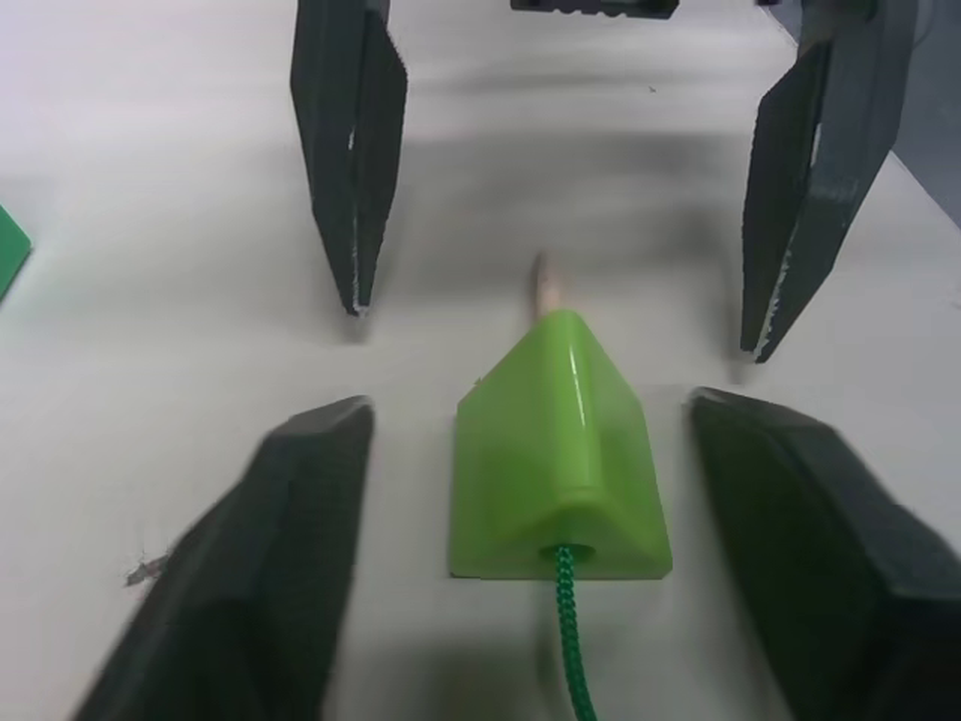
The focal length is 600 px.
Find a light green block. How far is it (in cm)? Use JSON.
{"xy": [556, 449], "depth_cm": 7.6}
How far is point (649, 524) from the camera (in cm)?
8.2
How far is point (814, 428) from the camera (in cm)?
7.4
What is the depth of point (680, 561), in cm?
8.9
